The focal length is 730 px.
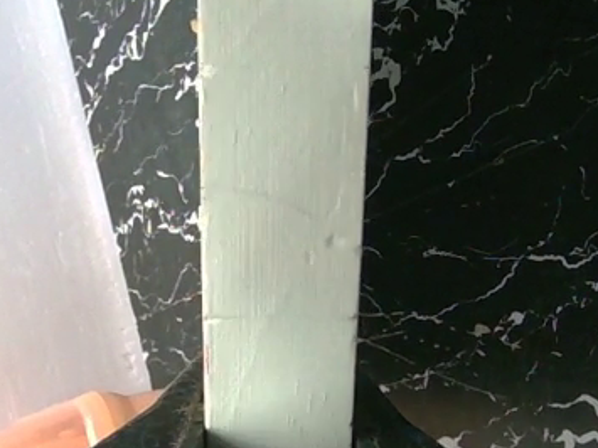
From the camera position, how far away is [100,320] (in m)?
0.674

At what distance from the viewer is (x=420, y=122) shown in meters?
0.355

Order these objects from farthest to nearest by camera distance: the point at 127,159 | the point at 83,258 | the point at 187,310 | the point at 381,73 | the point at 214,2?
the point at 83,258 > the point at 127,159 > the point at 187,310 > the point at 381,73 > the point at 214,2

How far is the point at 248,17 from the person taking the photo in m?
0.088

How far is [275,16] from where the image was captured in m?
0.088

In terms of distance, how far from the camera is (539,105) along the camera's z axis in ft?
0.987

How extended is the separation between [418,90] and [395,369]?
146 millimetres

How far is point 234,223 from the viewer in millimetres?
93

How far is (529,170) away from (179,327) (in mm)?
360

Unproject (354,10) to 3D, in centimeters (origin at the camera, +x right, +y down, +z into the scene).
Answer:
(0.6, -2.4, 8.7)

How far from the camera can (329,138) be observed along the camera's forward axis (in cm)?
9.1

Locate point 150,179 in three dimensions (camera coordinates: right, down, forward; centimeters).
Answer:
(-12.1, -3.6, 59.9)

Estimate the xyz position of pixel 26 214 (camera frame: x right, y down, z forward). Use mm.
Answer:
(-250, -8, 667)

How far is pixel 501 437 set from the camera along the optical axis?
33.3 cm

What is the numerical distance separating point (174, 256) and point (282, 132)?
0.503 m

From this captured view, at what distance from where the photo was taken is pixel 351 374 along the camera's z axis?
98 millimetres

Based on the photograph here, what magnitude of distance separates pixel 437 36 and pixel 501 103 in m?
0.049

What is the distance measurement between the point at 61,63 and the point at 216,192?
0.675m

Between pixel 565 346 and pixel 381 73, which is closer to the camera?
pixel 565 346

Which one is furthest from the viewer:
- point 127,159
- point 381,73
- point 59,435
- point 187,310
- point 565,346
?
point 127,159

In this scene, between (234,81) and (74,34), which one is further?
(74,34)

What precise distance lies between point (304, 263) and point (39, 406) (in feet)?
1.956

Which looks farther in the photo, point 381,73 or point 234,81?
point 381,73
